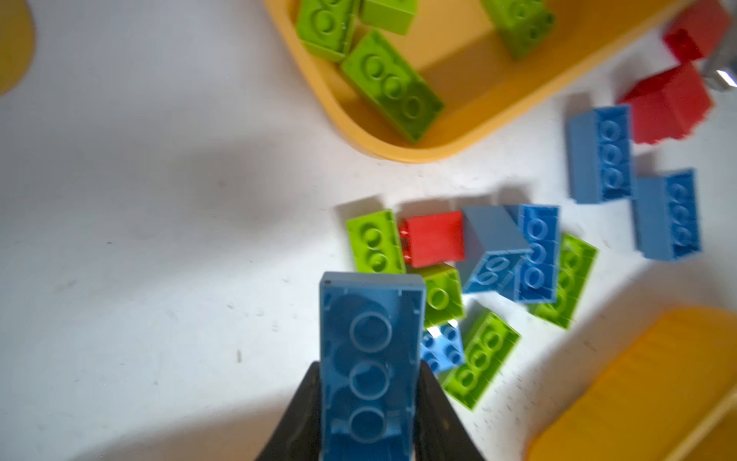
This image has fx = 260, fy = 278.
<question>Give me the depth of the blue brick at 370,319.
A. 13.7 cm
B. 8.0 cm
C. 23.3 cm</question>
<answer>B</answer>
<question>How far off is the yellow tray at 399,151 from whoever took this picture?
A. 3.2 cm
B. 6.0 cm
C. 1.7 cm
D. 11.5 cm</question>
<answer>D</answer>
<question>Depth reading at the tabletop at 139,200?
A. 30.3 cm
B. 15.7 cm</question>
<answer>B</answer>
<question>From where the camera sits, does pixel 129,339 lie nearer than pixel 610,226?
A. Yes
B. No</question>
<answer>A</answer>
